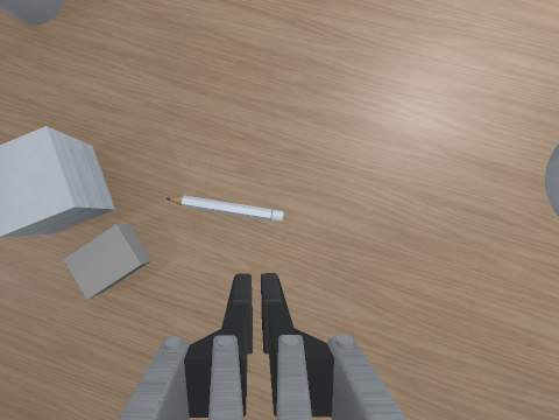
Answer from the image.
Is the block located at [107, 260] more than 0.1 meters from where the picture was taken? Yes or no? yes
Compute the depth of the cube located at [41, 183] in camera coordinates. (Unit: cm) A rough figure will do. approximately 19 centimeters
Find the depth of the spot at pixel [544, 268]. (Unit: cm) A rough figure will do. approximately 27 centimeters
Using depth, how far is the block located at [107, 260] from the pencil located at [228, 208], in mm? approximately 100 millimeters
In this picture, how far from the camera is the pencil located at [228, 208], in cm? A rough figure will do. approximately 25 centimeters
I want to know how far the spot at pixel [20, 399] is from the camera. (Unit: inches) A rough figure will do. approximately 10 inches
